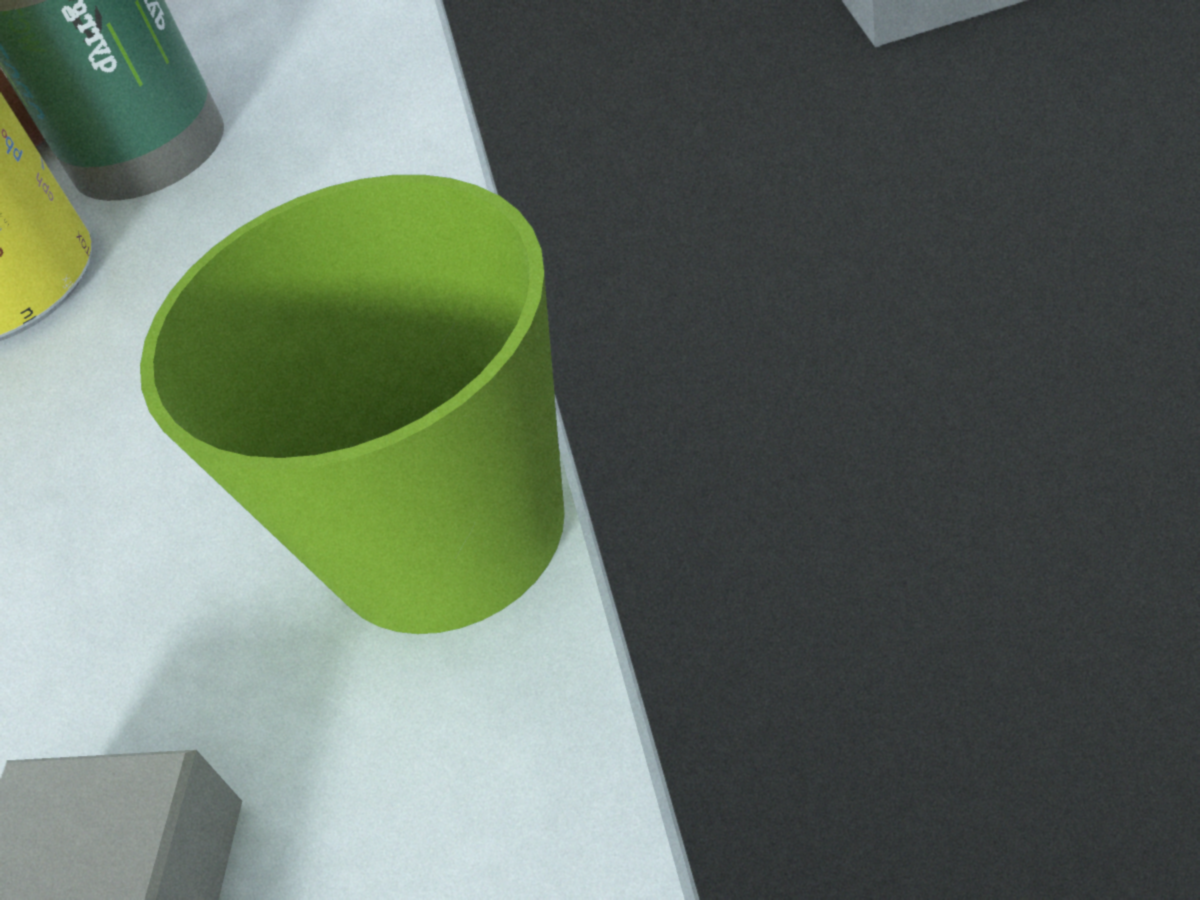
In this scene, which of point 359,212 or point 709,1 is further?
point 709,1

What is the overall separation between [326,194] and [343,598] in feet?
0.31

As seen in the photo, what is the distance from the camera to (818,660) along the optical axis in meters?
1.07

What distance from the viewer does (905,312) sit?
1.30 m

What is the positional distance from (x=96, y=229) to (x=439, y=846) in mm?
280

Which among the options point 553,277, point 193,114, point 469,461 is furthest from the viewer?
point 553,277

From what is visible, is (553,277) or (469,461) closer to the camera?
(469,461)

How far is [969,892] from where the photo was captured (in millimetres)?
925

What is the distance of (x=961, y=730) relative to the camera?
100.5 cm

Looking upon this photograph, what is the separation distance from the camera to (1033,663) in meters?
1.03

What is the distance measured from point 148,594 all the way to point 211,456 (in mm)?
103

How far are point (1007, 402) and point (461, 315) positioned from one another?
3.172 ft

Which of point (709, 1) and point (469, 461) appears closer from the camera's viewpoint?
point (469, 461)

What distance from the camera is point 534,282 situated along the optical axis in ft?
0.90

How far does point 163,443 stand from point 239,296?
0.299ft

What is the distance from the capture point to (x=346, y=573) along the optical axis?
293 mm

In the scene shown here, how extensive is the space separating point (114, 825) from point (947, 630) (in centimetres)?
88.3

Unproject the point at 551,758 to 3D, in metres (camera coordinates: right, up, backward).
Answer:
(-0.011, -0.068, -0.290)

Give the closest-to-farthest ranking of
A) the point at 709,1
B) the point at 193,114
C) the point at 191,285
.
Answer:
the point at 191,285
the point at 193,114
the point at 709,1

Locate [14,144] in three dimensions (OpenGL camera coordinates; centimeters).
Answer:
(-18.1, 9.4, -40.7)

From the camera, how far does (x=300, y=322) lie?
12.67 inches

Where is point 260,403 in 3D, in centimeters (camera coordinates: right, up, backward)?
(-8.2, 1.1, -31.7)

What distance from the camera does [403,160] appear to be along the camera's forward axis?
1.478 ft
